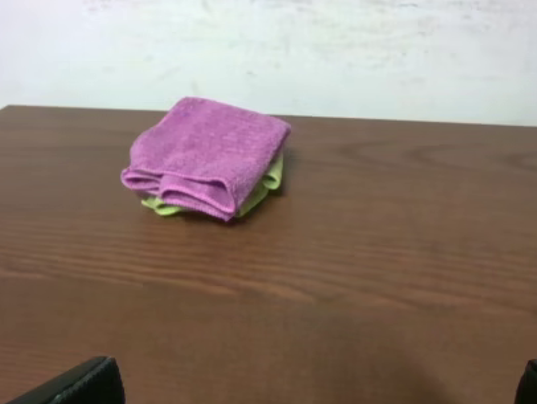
How far across, left or right, is the purple cloth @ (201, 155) from the jaws?
10.6 cm to the left
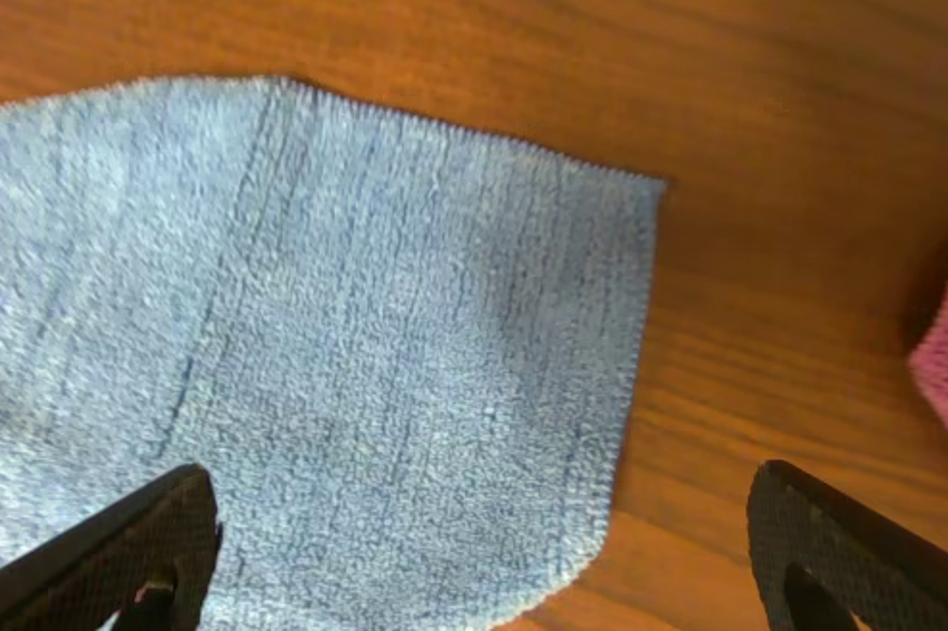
How far across, left or right, is the cloth @ (279, 283) from the jaws?
6.1 cm to the left
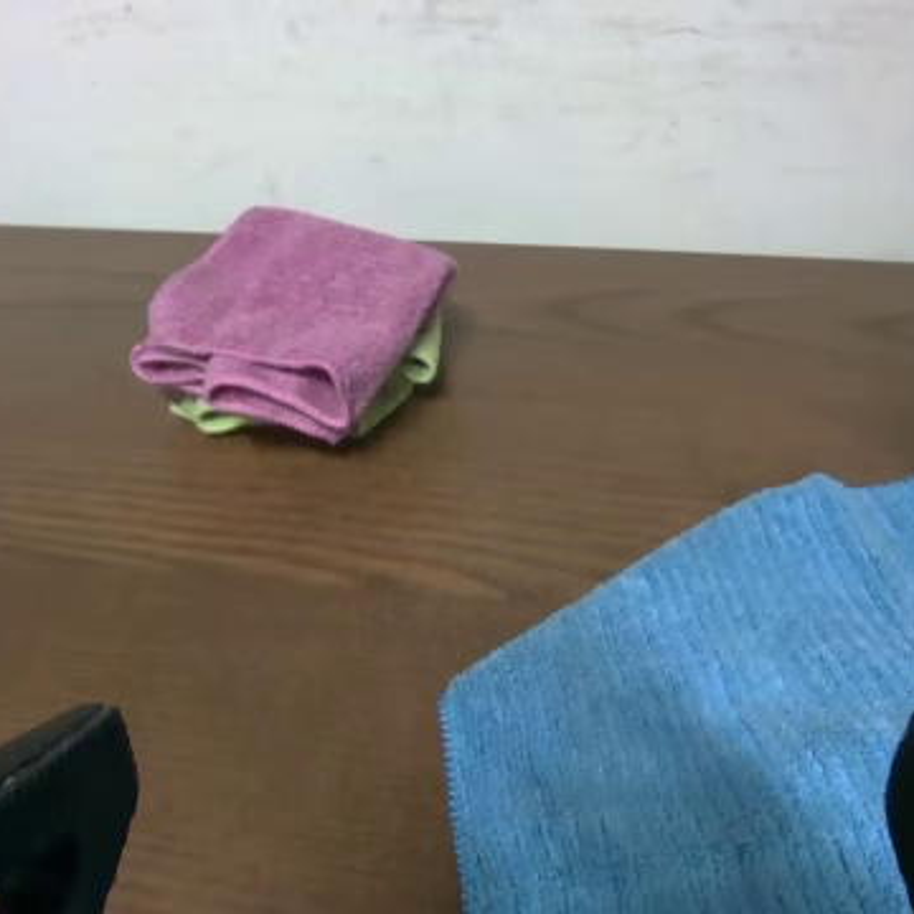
How far across, left or right, is the purple cloth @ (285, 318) from the jaws?
10.6 cm to the left
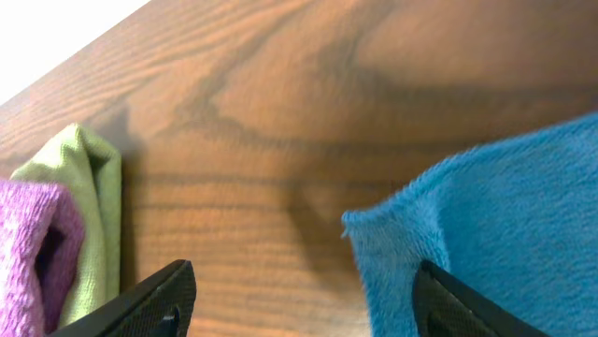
How far across, left or right, is the purple cloth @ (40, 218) from the jaws?
12.8 cm to the left
